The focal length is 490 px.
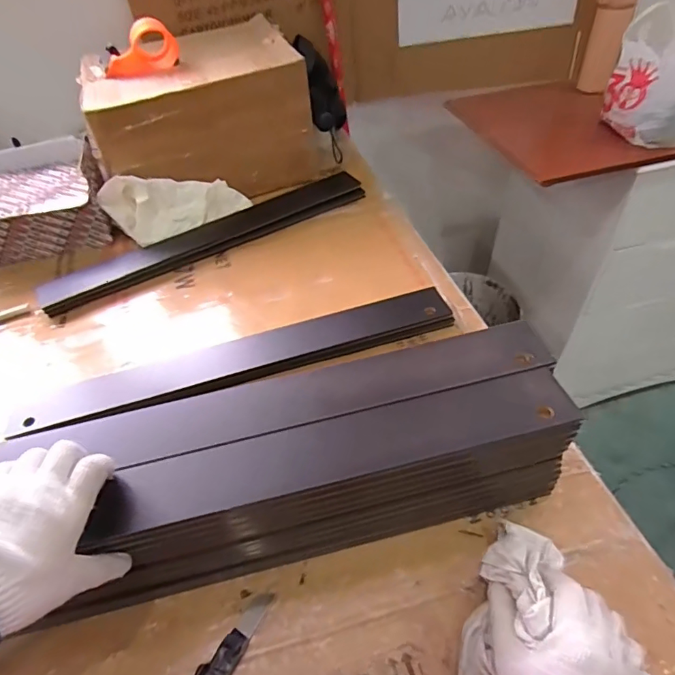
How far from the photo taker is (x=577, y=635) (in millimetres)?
367

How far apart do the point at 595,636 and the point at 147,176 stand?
0.86m

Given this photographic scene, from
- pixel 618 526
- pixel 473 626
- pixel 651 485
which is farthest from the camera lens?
pixel 651 485

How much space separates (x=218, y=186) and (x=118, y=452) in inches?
22.26

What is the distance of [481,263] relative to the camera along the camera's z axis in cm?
160.0

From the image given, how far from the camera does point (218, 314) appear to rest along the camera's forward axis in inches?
28.78

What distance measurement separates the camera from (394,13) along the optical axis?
101.3 centimetres

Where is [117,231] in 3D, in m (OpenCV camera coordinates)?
(-0.388, -0.187, 0.850)

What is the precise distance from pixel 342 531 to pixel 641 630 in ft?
0.89

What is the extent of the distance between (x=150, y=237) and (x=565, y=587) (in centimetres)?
76.8

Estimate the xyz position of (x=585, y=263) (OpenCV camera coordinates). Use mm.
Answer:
(523, -155, 1057)

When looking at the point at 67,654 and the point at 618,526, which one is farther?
the point at 618,526

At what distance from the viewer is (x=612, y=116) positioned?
896 millimetres

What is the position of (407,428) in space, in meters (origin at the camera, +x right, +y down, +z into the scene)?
(0.068, 0.088, 0.478)

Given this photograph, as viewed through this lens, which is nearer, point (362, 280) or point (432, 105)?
point (362, 280)

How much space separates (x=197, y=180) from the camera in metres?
0.86

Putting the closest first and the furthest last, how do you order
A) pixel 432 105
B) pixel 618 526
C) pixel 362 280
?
pixel 618 526, pixel 362 280, pixel 432 105

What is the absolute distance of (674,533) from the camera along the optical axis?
1.19 metres

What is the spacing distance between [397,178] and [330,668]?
1141mm

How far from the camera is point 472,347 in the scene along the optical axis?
48.8 cm

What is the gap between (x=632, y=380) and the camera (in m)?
1.41

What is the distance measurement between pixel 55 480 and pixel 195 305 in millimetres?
438

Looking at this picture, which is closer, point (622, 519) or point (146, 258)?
point (622, 519)
